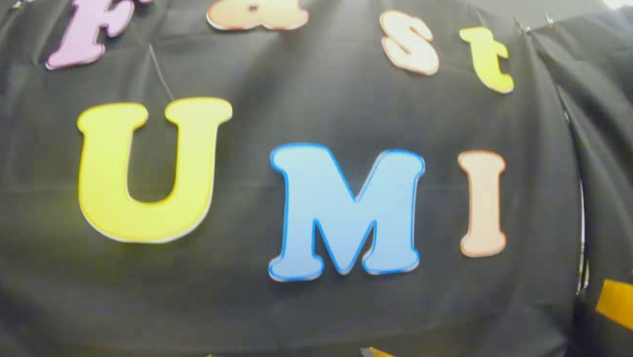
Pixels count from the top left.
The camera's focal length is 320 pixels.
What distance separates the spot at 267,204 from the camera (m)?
The spot at 267,204 sits about 0.519 meters away.
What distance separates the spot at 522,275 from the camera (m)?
Looks like 0.601 meters.
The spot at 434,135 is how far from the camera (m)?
Close to 0.604 meters.
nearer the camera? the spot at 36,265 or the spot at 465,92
Closer: the spot at 36,265
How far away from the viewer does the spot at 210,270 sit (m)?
Estimated at 0.492 meters.
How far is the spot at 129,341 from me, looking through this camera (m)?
Estimated at 0.447 meters.
